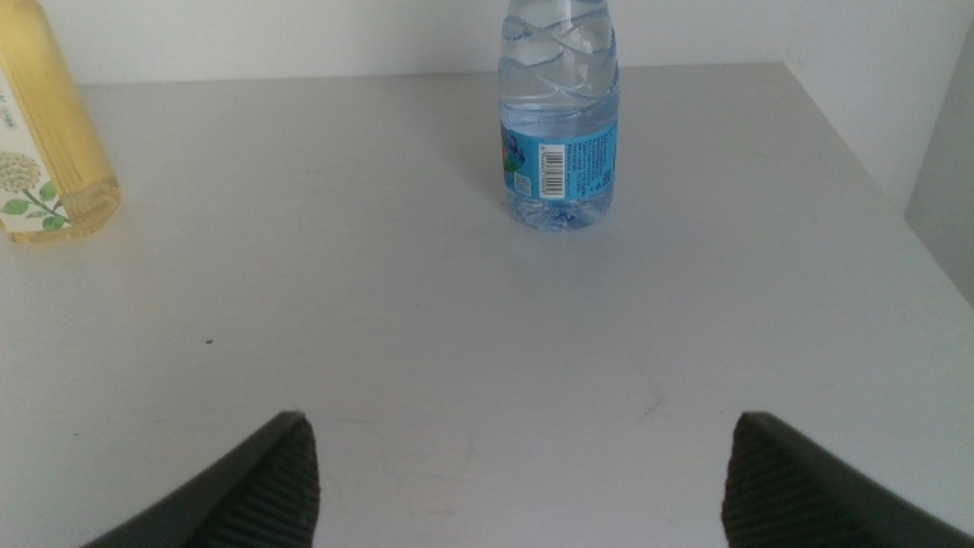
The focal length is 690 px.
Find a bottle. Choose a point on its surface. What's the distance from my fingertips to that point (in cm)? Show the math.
Where the fingertips would meet: pixel (519, 462), depth ≈ 11.9 cm
Bottle: pixel (556, 67), depth ≈ 35.3 cm
Ahead = object depth − fingertip depth = 35.3 − 11.9 = 23.4 cm
Right of the fingertips ≈ 3.3 cm
Down from the fingertips ≈ -13.9 cm
Total distance = √(ahead² + right² + down²) = √(23.4² + 3.3² + (-13.9)²) = 27.4 cm
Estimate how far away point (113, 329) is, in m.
0.356
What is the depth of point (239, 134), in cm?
54.5
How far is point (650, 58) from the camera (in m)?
0.604
